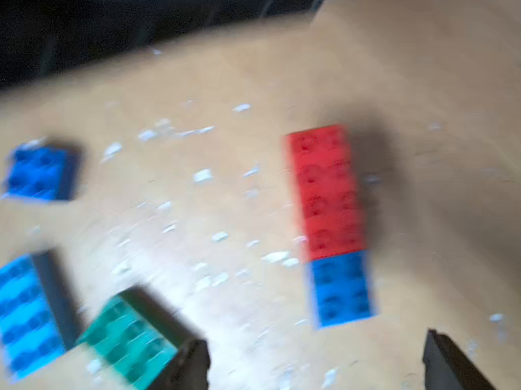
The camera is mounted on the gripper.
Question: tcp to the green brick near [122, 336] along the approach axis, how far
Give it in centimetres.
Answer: approx. 8 centimetres

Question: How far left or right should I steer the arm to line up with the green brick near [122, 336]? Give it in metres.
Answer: 0.11 metres left

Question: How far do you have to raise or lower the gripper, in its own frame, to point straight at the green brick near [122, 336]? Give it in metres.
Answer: 0.10 metres down

